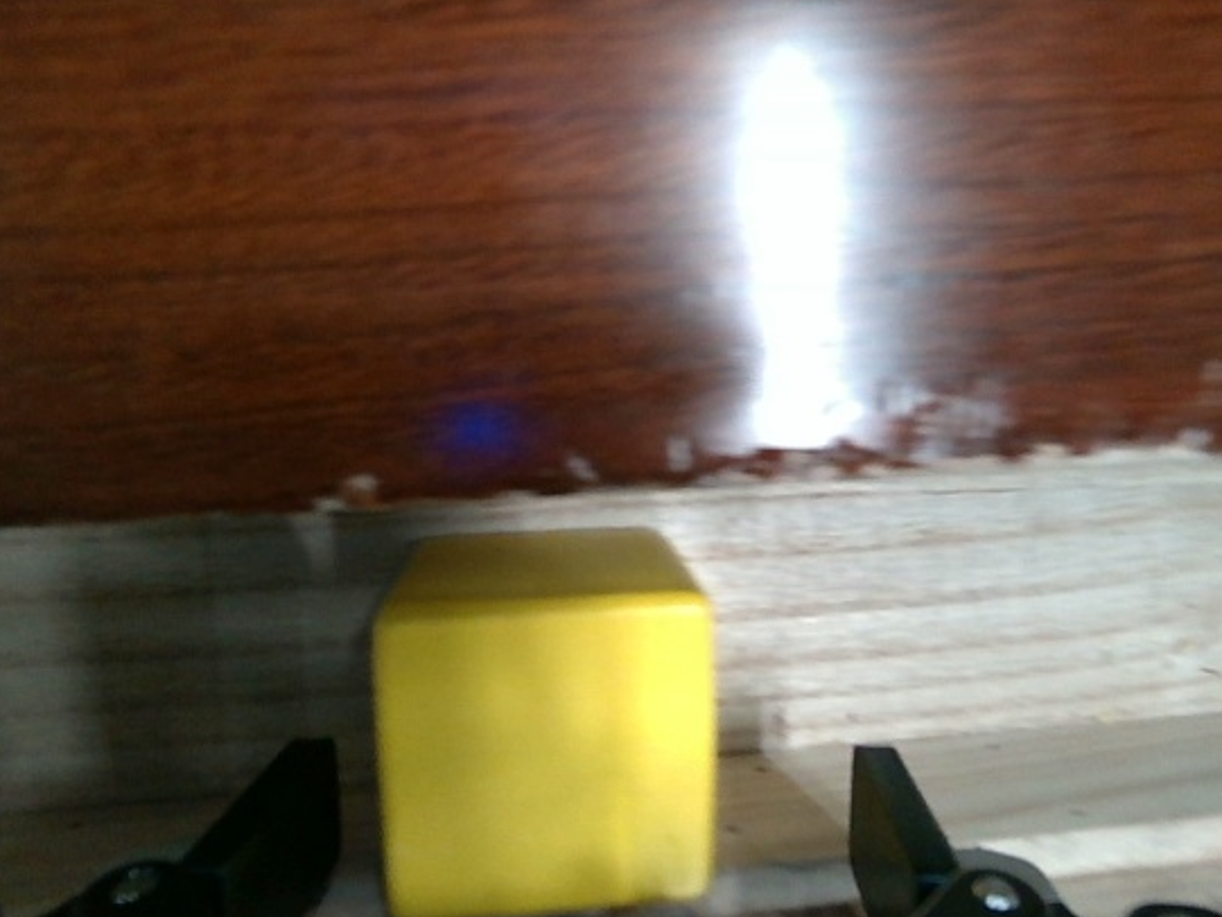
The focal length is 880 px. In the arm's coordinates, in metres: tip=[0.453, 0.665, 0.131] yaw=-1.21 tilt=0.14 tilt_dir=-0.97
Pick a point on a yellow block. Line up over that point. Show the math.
Yellow block: at (545, 721)
Going straight down, the gripper lands at: (603, 766)
Offset right in the picture ≈ -0.011 m
Offset up in the picture ≈ 0.024 m
Picture right, in the arm's axes = (cos(yaw), sin(yaw)) = (cos(-1.21), sin(-1.21)) = (0.353, -0.936)
Picture up, in the arm's axes = (-sin(yaw), cos(yaw)) = (0.936, 0.353)
Move = offset right × picture right + offset up × picture up = -0.011 × (0.353, -0.936) + 0.024 × (0.936, 0.353) = (0.019, 0.019) m
Target = tip + move = (0.453, 0.665) + (0.019, 0.019) = (0.472, 0.684) m
Length of the move = √(0.019² + 0.019²) = 0.027 m
Lined up to begin with (within 0.02 m)? 0.027 ≥ 0.02, so no
